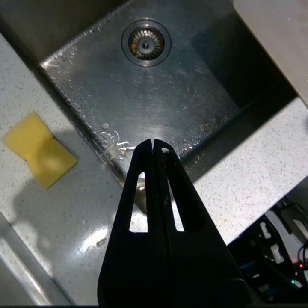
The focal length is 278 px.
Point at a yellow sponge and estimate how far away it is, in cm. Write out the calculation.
Location: (40, 150)
Edges: (16, 124), (62, 176)
Apparent size = √((62 - 16)² + (176 - 124)²) = 69 px
Actual size ≈ 9.7 cm
Distance from the camera = focal length × actual size / apparent size = 278 × 9.7 / 69 = 39.1 cm
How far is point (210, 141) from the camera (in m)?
0.613
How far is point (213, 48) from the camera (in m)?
0.659
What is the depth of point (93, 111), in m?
0.662
